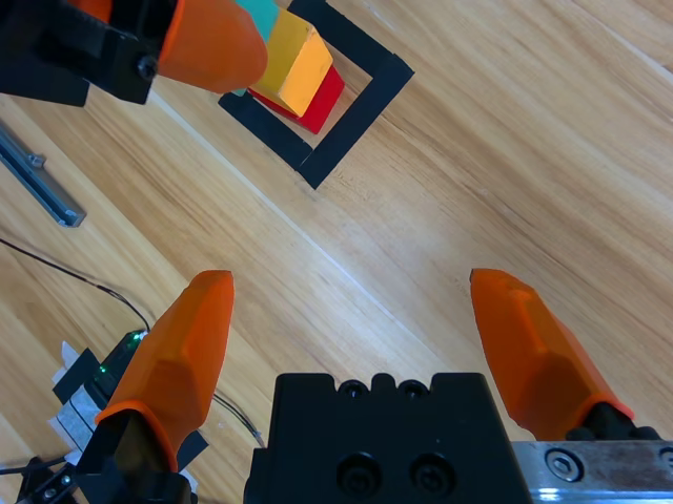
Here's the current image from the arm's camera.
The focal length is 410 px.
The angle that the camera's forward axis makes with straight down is 14°.
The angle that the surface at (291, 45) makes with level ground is 2°.
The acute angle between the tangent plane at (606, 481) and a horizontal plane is 52°.
